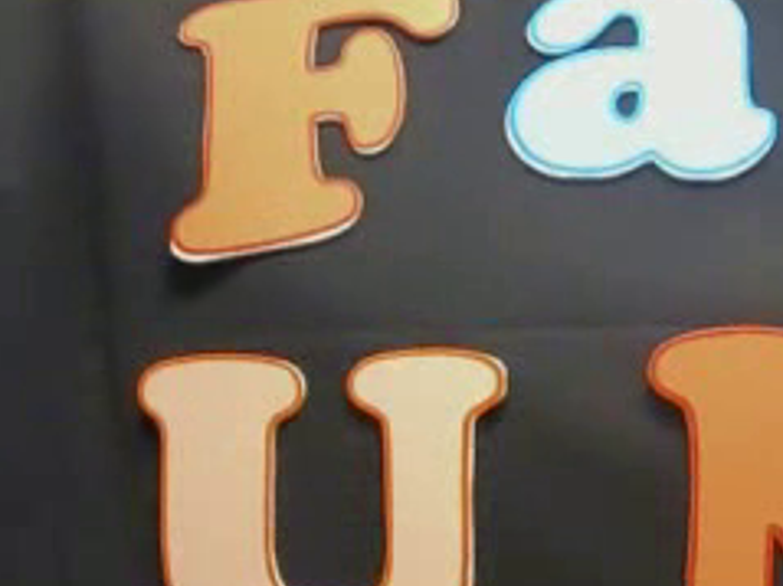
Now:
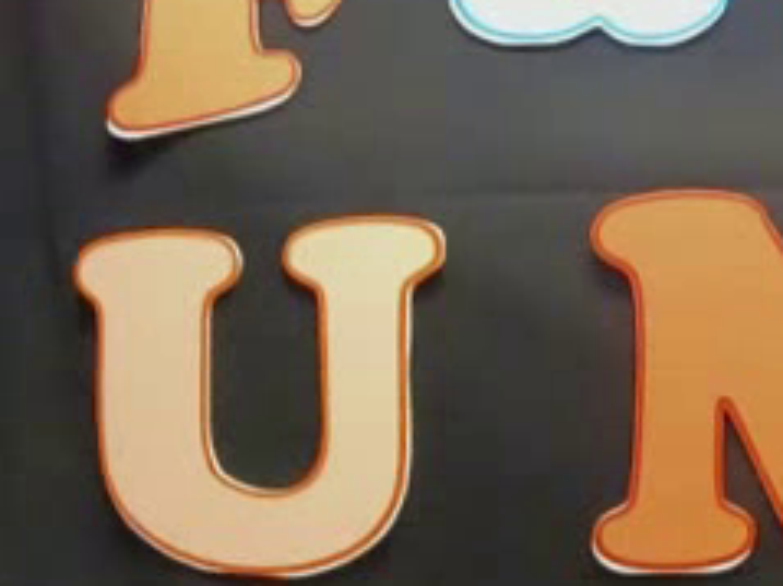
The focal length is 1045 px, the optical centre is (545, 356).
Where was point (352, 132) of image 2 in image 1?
[412, 262]
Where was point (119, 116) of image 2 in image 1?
[182, 239]
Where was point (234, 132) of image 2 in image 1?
[297, 259]
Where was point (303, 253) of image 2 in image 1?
[366, 382]
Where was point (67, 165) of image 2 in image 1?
[127, 281]
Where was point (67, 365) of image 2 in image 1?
[128, 478]
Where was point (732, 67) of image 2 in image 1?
[780, 200]
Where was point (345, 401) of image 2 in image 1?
[408, 525]
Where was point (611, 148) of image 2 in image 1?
[663, 282]
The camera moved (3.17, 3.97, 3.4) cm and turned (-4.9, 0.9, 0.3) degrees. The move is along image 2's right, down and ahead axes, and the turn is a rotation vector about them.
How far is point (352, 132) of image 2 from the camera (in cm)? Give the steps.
Match in image 1: (412, 262)
Lens distortion: too large to triangulate
Depth by eye ≈ 81.2 cm
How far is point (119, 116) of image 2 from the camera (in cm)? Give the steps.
Match in image 1: (182, 239)
Lens distortion: too large to triangulate
Depth by eye ≈ 84.8 cm
